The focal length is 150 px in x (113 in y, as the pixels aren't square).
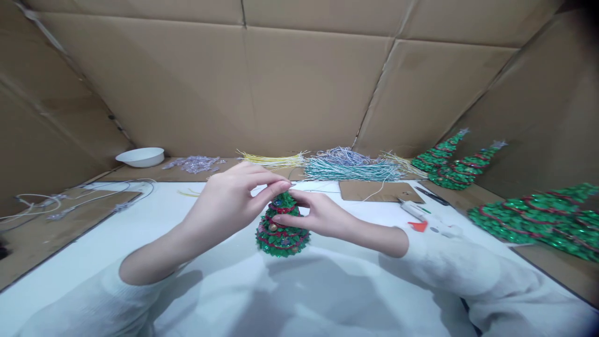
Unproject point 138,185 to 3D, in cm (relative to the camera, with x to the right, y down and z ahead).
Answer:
(-44.3, 5.8, 40.6)

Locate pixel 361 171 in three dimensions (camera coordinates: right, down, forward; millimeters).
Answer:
(205, 9, 469)

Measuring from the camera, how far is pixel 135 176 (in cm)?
43.9

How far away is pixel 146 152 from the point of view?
49.1 centimetres

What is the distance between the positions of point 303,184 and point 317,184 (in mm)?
43

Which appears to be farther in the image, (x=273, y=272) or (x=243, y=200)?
(x=273, y=272)

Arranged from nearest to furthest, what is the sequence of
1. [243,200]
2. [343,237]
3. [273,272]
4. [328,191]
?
[243,200]
[343,237]
[273,272]
[328,191]

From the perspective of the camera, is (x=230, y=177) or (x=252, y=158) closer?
(x=230, y=177)

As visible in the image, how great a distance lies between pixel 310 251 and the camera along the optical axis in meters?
0.266

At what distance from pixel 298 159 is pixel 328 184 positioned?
179 mm

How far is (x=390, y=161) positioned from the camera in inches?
21.55

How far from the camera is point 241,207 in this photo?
13.0 cm

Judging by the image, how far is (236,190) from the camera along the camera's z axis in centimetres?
12.7

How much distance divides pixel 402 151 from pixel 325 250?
0.597 meters

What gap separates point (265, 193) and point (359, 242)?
13.3 centimetres

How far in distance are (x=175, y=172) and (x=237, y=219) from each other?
468 mm

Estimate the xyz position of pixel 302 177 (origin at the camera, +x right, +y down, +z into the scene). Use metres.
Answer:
(0.014, 0.033, 0.462)

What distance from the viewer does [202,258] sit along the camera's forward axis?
250mm

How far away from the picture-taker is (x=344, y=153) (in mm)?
519

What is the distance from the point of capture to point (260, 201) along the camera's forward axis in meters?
0.147

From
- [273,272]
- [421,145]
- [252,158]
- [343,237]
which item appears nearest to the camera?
[343,237]

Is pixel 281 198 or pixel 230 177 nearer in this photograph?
pixel 230 177

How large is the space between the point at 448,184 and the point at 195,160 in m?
0.828
